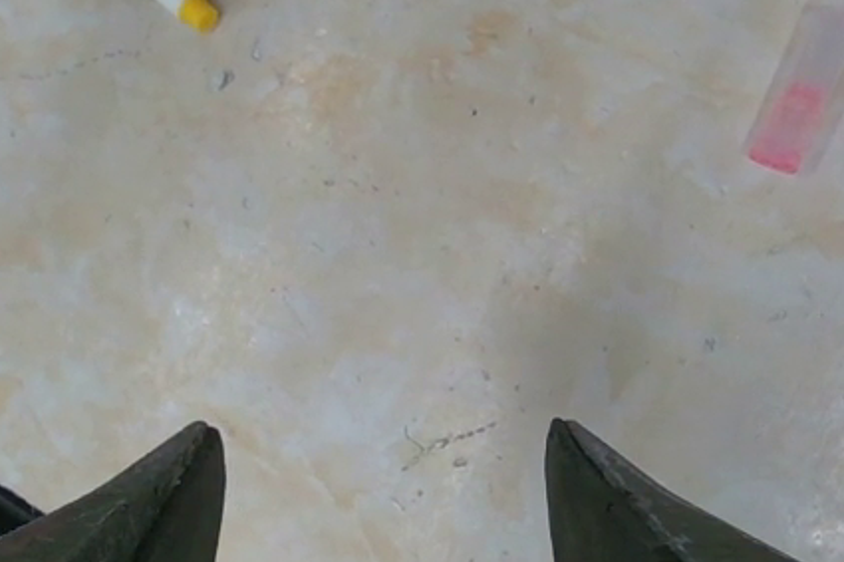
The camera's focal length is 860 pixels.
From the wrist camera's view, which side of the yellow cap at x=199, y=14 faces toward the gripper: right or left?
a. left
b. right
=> b
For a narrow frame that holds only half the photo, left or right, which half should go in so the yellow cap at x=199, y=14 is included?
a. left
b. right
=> a
